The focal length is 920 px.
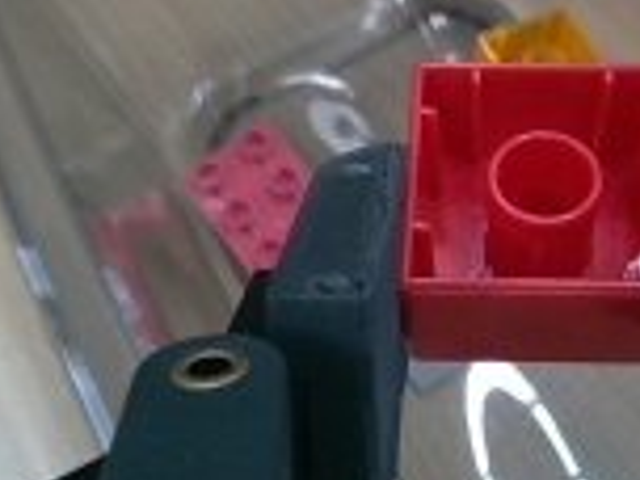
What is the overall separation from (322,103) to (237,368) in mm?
237

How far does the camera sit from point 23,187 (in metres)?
0.154

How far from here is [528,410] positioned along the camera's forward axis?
0.252 metres

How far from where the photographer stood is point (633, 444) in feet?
0.800

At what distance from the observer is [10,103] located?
161 millimetres

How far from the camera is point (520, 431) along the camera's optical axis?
0.250 meters

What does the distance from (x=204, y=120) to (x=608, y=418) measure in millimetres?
158

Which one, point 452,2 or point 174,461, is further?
point 452,2

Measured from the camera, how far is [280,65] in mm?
311

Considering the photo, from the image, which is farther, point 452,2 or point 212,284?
point 452,2

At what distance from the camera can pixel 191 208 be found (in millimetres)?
291

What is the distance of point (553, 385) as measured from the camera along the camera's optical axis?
0.253 meters

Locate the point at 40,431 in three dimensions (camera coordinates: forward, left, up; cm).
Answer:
(27.4, 7.6, -5.2)

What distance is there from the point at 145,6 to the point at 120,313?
15.2 cm

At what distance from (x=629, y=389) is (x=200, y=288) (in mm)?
127

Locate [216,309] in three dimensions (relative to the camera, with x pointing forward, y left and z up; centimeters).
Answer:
(28.0, 2.9, -2.0)
